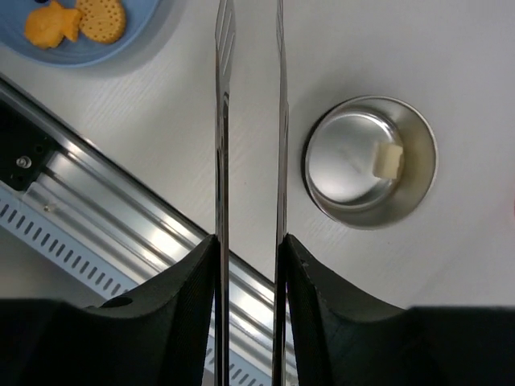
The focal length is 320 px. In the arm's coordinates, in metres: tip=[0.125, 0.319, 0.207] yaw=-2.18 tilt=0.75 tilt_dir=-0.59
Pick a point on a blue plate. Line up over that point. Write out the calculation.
Blue plate: at (84, 52)
Where the gripper would land: (255, 191)
Offset right in the image ~ -0.173 m
Offset up in the image ~ 0.141 m
Image right, in the arm's axes = (cos(yaw), sin(yaw)) = (cos(-2.18), sin(-2.18)) = (-0.572, -0.820)
Image up, in the arm's axes = (-sin(yaw), cos(yaw)) = (0.820, -0.572)
Move = offset right * image right + offset up * image up = -0.173 * (-0.572, -0.820) + 0.141 * (0.820, -0.572) = (0.215, 0.061) m
Target = tip + move = (0.125, 0.319) + (0.215, 0.061) = (0.340, 0.380) m
Distance to move = sqrt(0.215**2 + 0.061**2) = 0.223 m
Lined up already (within 0.02 m)? 0.223 >= 0.02, so no
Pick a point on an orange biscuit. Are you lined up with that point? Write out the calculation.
Orange biscuit: at (102, 23)
Where the gripper would land: (255, 191)
Offset right in the image ~ -0.147 m
Offset up in the image ~ 0.164 m
Image right, in the arm's axes = (cos(yaw), sin(yaw)) = (cos(-2.18), sin(-2.18)) = (-0.572, -0.820)
Image up, in the arm's axes = (-sin(yaw), cos(yaw)) = (0.820, -0.572)
Move = offset right * image right + offset up * image up = -0.147 * (-0.572, -0.820) + 0.164 * (0.820, -0.572) = (0.219, 0.027) m
Target = tip + move = (0.125, 0.319) + (0.219, 0.027) = (0.344, 0.346) m
Distance to move = sqrt(0.219**2 + 0.027**2) = 0.221 m
Lined up (within 0.02 m)? 0.221 >= 0.02, so no
